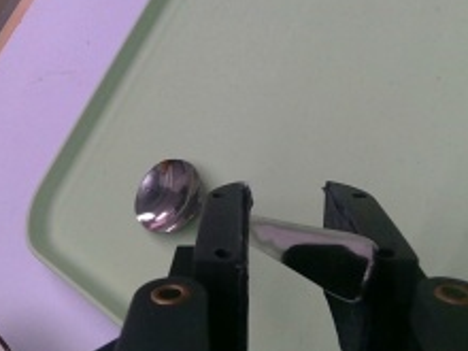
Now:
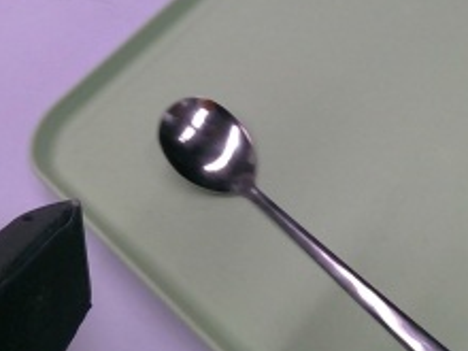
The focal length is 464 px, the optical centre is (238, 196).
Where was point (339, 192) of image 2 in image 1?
[291, 203]
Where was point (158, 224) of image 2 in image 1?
[142, 275]
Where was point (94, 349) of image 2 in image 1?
out of view
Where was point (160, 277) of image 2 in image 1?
hidden
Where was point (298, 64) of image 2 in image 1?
[237, 82]
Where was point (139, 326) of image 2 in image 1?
out of view
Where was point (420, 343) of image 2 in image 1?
hidden
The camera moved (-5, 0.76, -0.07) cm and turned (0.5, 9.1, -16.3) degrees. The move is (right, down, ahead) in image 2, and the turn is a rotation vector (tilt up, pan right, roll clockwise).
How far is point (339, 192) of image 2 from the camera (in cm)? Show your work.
In image 1: (291, 203)
Lens distortion: small
Corrected for the turn = (291, 203) rotated by (-0.5, -9.1, 16.3) degrees = (213, 211)
Parallax in x = 213 − 339 = -126 px
Pixels from centre = 213 − 238 = -25 px
Depth = (focal length × move right − pixels from centre × move ahead) ÷ parallax = (464 × (-5) − (-25) × (-0.07)) ÷ (-126) = (-2320 − 1.75) ÷ (-126) = -2321.75 ÷ (-126) = 18.4 cm
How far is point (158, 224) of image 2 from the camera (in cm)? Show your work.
In image 1: (142, 275)
Lens distortion: small
Corrected for the turn = (142, 275) rotated by (-0.5, -9.1, 16.3) degrees = (42, 241)
Parallax in x = 42 − 158 = -116 px
Pixels from centre = 42 − 238 = -196 px
Depth = (focal length × move right − pixels from centre × move ahead) ÷ parallax = (464 × (-5) − (-196) × (-0.07)) ÷ (-116) = (-2320 − 13.72) ÷ (-116) = -2333.72 ÷ (-116) = 20.1 cm
